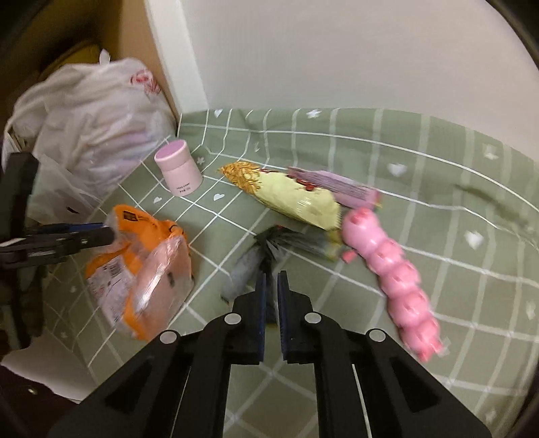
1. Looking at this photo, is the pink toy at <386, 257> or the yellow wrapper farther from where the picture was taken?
the yellow wrapper
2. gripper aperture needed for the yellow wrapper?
about 3.2cm
